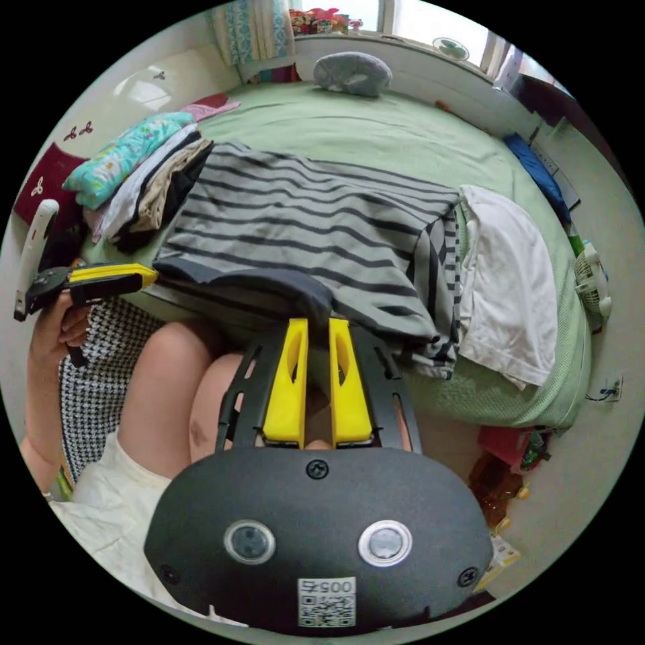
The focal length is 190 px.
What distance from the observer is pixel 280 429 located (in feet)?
0.20

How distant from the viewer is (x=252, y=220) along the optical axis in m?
0.26

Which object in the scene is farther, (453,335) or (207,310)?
(207,310)

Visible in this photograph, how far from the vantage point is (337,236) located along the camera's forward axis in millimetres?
241

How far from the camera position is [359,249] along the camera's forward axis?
0.24 metres

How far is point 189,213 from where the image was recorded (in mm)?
252

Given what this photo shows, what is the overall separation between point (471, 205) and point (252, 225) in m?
0.36

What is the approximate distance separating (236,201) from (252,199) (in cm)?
3.2

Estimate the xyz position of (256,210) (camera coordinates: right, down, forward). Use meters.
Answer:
(-0.111, -0.188, 0.260)

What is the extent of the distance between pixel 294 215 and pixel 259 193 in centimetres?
9.1

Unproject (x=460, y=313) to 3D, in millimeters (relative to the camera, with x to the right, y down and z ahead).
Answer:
(180, -16, 208)

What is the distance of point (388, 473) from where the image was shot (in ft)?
0.14

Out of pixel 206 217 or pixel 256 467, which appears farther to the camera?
pixel 206 217

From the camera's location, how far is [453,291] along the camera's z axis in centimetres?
21.9

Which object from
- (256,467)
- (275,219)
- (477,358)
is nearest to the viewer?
(256,467)

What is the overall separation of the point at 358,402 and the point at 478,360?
9.15 inches

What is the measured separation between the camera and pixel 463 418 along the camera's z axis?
241mm

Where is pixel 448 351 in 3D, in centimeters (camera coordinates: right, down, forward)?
(15.6, 3.2, 20.4)

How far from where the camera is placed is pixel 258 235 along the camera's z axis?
25.1cm

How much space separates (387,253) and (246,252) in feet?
0.66

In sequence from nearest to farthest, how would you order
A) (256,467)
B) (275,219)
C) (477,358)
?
(256,467) → (477,358) → (275,219)

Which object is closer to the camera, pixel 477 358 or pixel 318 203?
pixel 477 358

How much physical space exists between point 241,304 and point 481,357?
338 millimetres
